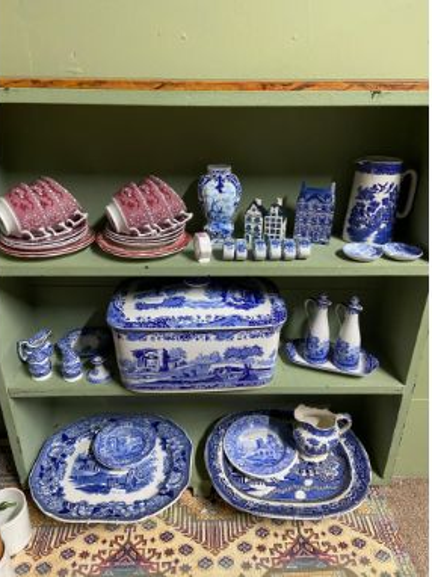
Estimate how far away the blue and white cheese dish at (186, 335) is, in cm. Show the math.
Edges: (105, 320), (286, 320)
Real size ≈ 39.0 cm
Size in pixels = 286 - 105 = 181 px
Focal length ≈ 430 px
Depth = focal length × real size / size in pixels = 430 × 39.0 / 181 = 92.7 cm
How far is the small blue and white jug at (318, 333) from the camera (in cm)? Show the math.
Edges: (319, 294), (315, 363)
Real size ≈ 16.4 cm
Size in pixels = √((319 - 315)² + (363 - 294)²) = 69 px
Depth = focal length × real size / size in pixels = 430 × 16.4 / 69 = 102.2 cm
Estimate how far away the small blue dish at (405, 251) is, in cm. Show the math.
Edges: (382, 250), (423, 253)
Real size ≈ 8.5 cm
Size in pixels = √((423 - 382)² + (253 - 250)²) = 41 px
Depth = focal length × real size / size in pixels = 430 × 8.5 / 41 = 89.1 cm
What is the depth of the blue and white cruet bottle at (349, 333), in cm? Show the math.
Edges: (351, 296), (346, 370)
Real size ≈ 17.4 cm
Size in pixels = √((351 - 346)² + (370 - 296)²) = 74 px
Depth = focal length × real size / size in pixels = 430 × 17.4 / 74 = 101.1 cm
